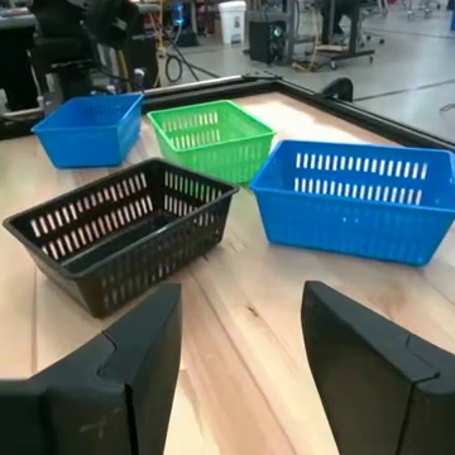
how far is the blue basket located at (324,182) off the gripper centerline, left or right, in m? Roughly is fine. Answer in JSON. Count right as positive. -> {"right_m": 0.11}
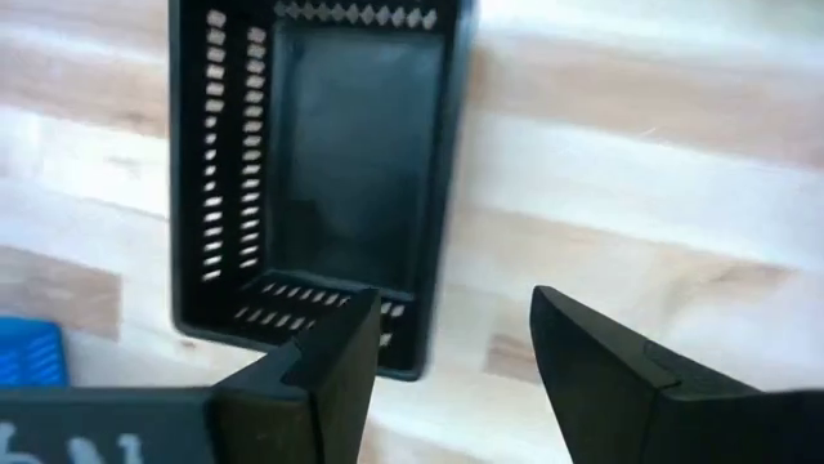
how far is the black basket located at (318,84) off the gripper centerline, left or right, in m? Roughly is fine. Answer in JSON. Use signs: + is right. -> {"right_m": -0.06}
